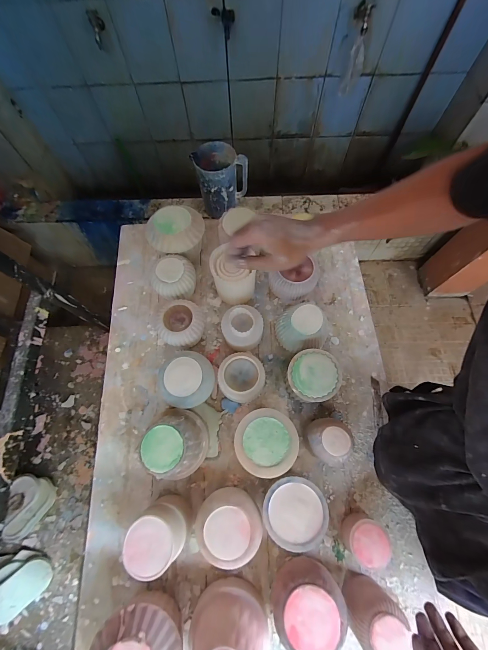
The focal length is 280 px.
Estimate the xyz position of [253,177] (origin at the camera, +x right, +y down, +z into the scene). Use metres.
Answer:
(0.052, -0.843, 1.585)

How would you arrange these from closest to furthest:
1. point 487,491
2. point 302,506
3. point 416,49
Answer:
1. point 487,491
2. point 302,506
3. point 416,49

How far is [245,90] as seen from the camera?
1.184m

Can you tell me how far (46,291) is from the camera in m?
0.765

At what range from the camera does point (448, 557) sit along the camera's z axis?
0.366 meters

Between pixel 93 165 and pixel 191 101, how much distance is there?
0.632 m

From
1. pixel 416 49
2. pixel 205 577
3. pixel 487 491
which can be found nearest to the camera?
pixel 487 491

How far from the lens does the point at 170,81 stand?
114.2cm

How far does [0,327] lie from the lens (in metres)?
1.039

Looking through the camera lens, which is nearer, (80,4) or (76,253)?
(80,4)

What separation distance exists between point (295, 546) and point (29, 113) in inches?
71.62

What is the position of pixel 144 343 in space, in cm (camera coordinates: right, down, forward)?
(-22.1, 4.2, 61.0)

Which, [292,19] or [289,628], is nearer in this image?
[289,628]

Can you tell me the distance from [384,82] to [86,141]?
4.530 feet

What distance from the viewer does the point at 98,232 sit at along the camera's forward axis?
1.285 metres

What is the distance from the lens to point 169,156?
52.69 inches

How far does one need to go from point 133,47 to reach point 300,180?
953 millimetres

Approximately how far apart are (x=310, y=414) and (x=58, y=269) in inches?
60.17

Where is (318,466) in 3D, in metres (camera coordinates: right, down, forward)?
(0.140, 0.268, 0.520)

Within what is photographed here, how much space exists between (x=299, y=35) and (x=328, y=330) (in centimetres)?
116.6

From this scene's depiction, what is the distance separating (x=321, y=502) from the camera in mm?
429

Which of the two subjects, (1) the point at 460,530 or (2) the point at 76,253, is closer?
(1) the point at 460,530

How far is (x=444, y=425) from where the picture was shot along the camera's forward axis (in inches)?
14.37
